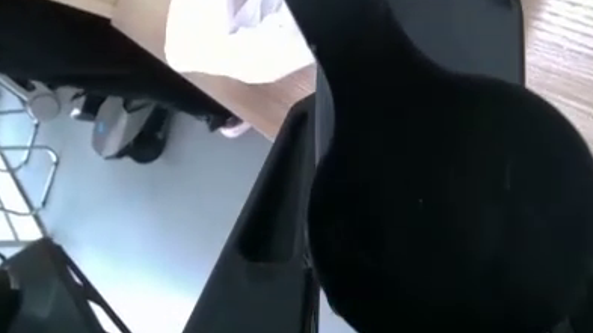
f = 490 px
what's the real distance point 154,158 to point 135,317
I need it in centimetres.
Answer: It comes to 62.0 cm.
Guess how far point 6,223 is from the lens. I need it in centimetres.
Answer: Around 304.1 cm.
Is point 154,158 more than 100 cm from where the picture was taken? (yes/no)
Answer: Yes
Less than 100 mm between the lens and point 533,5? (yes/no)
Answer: No
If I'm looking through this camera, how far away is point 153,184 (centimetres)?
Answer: That's 210.3 cm.
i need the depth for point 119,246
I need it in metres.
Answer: It's 2.226 m away.
